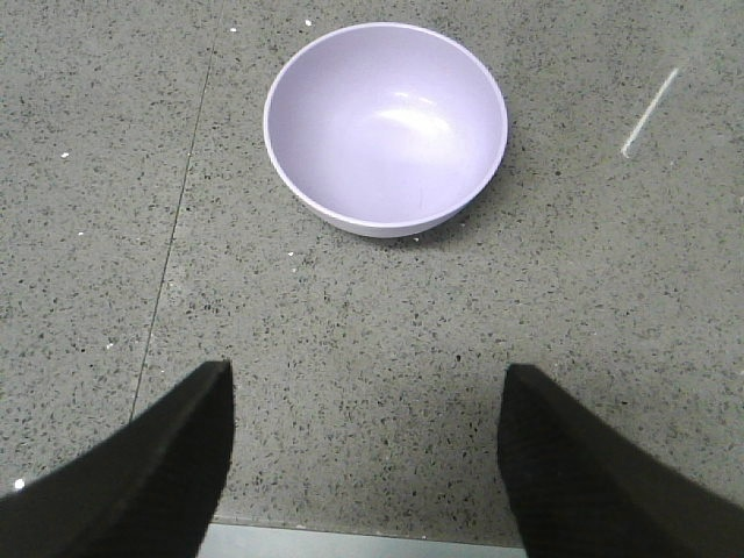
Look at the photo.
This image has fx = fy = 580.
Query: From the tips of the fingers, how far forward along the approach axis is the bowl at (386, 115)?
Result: Approx. 27.1 cm
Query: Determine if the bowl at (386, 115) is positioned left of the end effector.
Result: No
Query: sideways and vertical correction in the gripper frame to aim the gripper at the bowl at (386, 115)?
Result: Right by 1.2 cm; up by 2.6 cm
